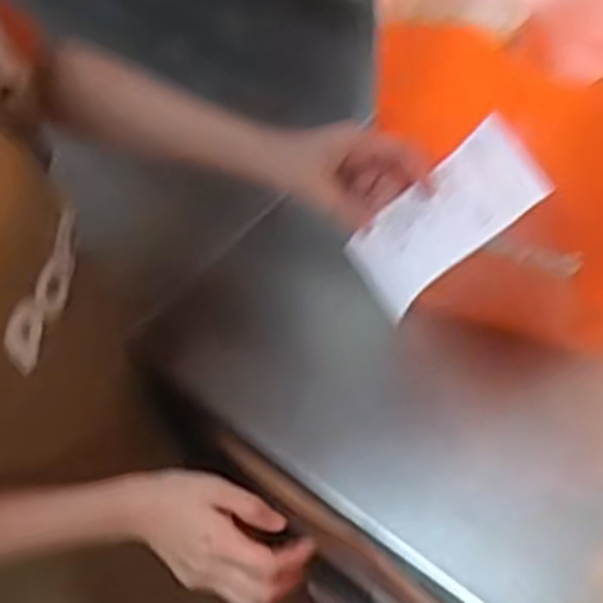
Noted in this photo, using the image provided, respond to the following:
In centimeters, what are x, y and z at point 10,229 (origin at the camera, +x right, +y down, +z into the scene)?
(-17.6, -4.3, 59.9)

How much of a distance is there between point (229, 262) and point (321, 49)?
1.302 feet

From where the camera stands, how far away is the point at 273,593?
2.105ft

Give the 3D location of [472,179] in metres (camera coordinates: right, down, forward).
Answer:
(0.115, -0.082, 0.598)

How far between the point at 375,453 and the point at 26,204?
0.342 metres

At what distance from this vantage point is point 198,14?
4.210ft

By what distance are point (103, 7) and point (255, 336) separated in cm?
79.6

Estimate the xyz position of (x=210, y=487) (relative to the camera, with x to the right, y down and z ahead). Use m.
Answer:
(-0.063, 0.133, 0.660)

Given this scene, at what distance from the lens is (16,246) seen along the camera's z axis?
604 millimetres

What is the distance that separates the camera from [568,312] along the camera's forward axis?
670mm

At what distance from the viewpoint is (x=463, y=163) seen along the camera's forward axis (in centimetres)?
60.6

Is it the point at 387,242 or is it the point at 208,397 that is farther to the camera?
the point at 208,397

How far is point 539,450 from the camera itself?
2.365 ft

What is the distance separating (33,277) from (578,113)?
366 mm

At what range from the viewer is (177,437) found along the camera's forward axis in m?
0.846

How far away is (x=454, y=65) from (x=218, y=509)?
1.132 ft

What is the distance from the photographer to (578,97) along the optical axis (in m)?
0.554

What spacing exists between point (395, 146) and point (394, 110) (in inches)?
0.98

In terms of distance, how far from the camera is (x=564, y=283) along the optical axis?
25.63 inches
